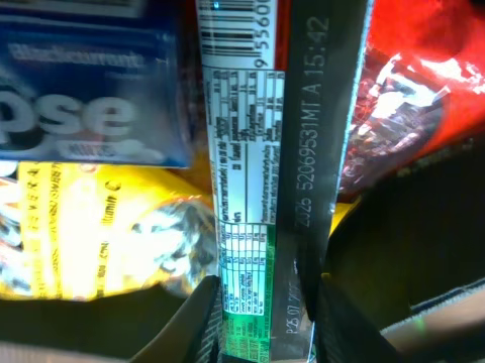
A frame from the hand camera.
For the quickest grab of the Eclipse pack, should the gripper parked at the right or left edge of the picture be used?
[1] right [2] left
[2] left
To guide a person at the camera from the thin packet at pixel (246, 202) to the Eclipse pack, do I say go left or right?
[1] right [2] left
[2] left
